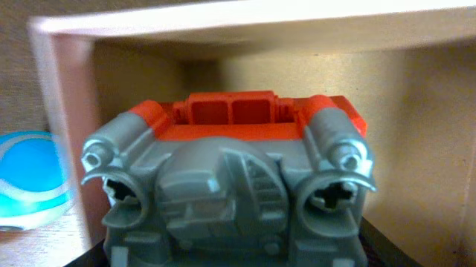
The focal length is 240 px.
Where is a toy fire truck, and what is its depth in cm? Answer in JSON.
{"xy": [233, 170], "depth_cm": 5.6}
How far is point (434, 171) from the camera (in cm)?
15.4
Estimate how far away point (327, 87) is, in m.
0.150
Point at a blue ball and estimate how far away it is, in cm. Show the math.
Location: (35, 190)
Opposite edges: (36, 131), (36, 227)
Apparent span = 227 - 131 = 96 px
Real span: about 5.7 cm
Distance from the camera = focal length * real span / apparent span = 240 * 5.7 / 96 = 14.2 cm
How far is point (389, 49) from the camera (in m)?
0.141
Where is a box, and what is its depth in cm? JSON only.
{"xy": [385, 53], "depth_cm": 14.3}
